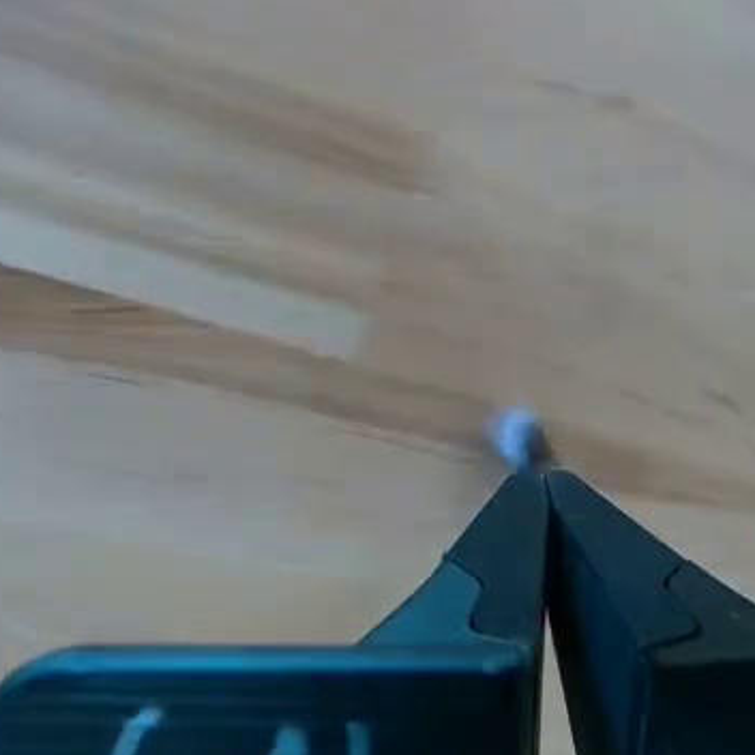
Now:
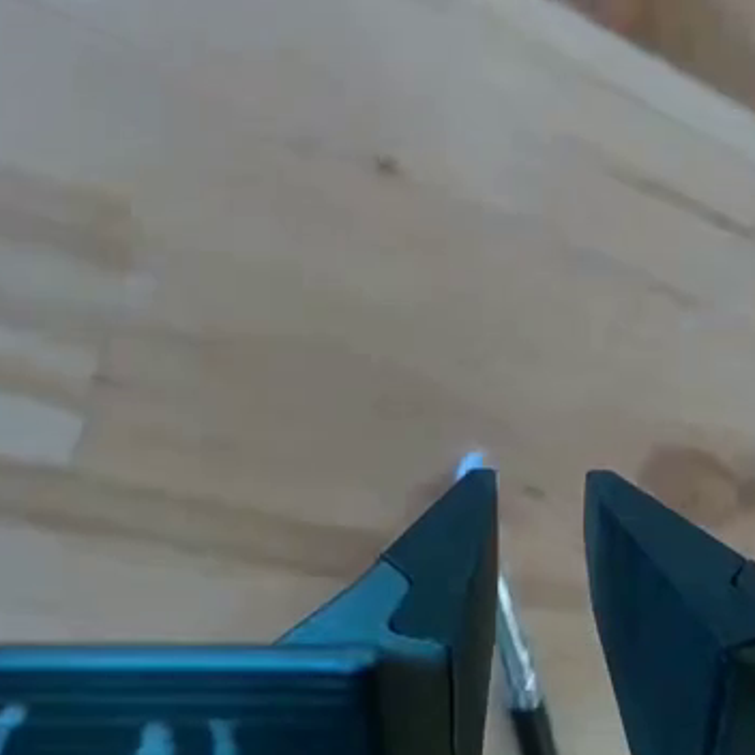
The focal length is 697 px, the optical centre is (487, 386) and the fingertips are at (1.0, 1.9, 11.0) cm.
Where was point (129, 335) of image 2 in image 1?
[412, 249]
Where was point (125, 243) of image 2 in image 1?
[416, 169]
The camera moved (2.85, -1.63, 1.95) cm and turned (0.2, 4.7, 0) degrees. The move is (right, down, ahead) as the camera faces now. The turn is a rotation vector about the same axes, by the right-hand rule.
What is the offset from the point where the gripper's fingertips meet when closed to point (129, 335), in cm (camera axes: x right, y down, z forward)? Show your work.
In image 1: (412, 249)
Lens distortion: small
Without the rotation = (412, 249) rotated by (-0.2, -4.7, 0) degrees = (354, 250)
Parallax in x = 354 − 129 = 225 px
Pixels from centre = 354 − 487 = -133 px
Depth = (focal length × move right − pixels from centre × move ahead) ÷ parallax = (697 × 2.85 − (-133) × 1.95) ÷ 225 = (1986.45 − (-259.35)) ÷ 225 = 2245.8 ÷ 225 = 10.0 cm
Right of the camera = (x − centre x) × depth ÷ focal length = (129 − 487) × 10.0 ÷ 697 = -5.1 cm
Down from the camera = (y − centre y) × depth ÷ focal length = (335 − 386) × 10.0 ÷ 697 = -0.7 cm
From the fingertips = (right, down, depth) − fingertips = (-5.1, -0.7, 10.0) − (1.0, 1.9, 11.0) = (-6.1, -2.6, -1.0) cm
Between the fingers? no
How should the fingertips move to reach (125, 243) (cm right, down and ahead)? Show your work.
In image 1: (416, 169)
Lens distortion: small
Without the rotation = (416, 169) rotated by (-0.2, -4.7, 0) degrees = (358, 169)
Parallax in x = 358 − 125 = 233 px
Pixels from centre = 358 − 487 = -129 px
Depth = (focal length × move right − pixels from centre × move ahead) ÷ parallax = (697 × 2.85 − (-129) × 1.95) ÷ 233 = (1986.45 − (-251.55)) ÷ 233 = 2238 ÷ 233 = 9.6 cm
Right of the camera = (x − centre x) × depth ÷ focal length = (125 − 487) × 9.6 ÷ 697 = -5.0 cm
Down from the camera = (y − centre y) × depth ÷ focal length = (243 − 386) × 9.6 ÷ 697 = -2.0 cm
From the fingertips = (right, down, depth) − fingertips = (-5.0, -2.0, 9.6) − (1.0, 1.9, 11.0) = (-6.0, -3.9, -1.4) cm
Between the fingers? no
